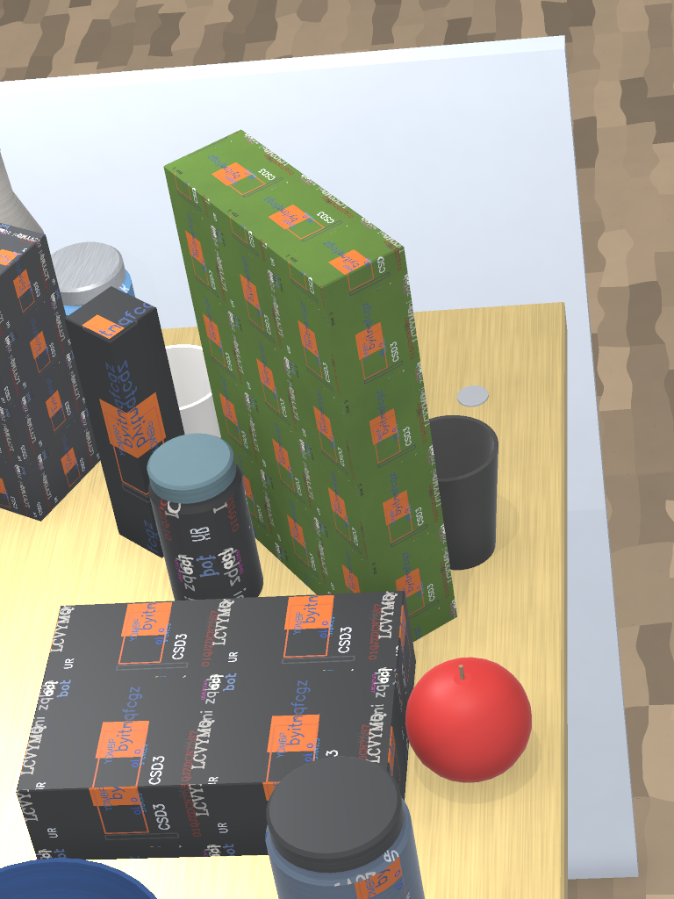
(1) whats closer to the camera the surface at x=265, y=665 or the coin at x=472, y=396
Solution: the surface at x=265, y=665
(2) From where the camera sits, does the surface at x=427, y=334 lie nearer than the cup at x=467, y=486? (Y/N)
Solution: N
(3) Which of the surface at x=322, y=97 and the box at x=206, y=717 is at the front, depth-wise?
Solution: the box at x=206, y=717
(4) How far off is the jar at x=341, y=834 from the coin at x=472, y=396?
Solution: 0.55 m
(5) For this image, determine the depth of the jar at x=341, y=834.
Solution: 1.31 m
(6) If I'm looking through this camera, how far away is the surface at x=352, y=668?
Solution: 1.51 m
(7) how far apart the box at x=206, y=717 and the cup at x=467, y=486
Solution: 0.24 m
